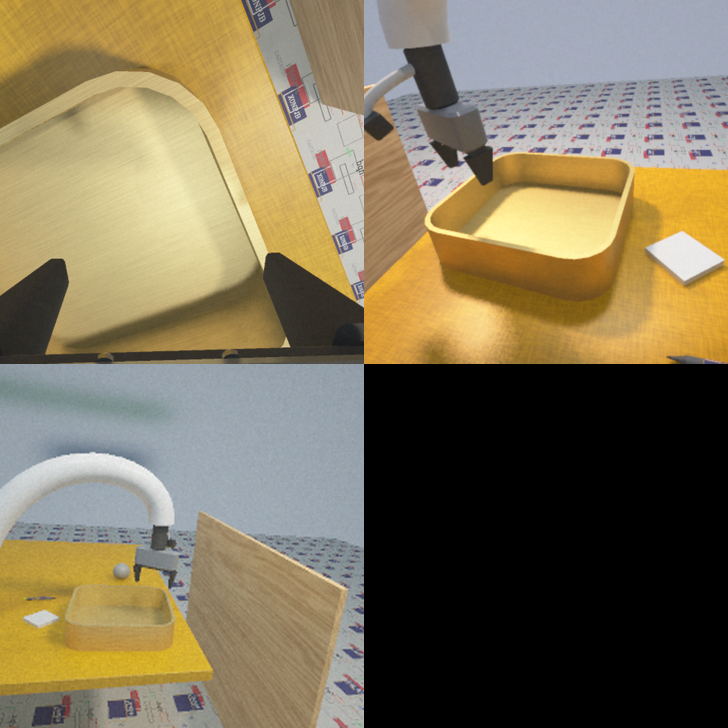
As the crow flies, the bin near (108,221) to the surface at (341,114) is 90.1 cm.
The bin near (108,221) is at a depth of 24.1 cm.
Of the pair the surface at (74,194) and the surface at (113,102), the one farther out is the surface at (74,194).
From where the picture was taken, the surface at (79,336) is about 30.8 cm away.
Looking at the surface at (236,2) and the surface at (318,192), what sits nearer the lens is the surface at (236,2).
The scene depth at the surface at (163,31) is 18.1 cm.
The photo places the surface at (341,114) at a depth of 87.4 cm.
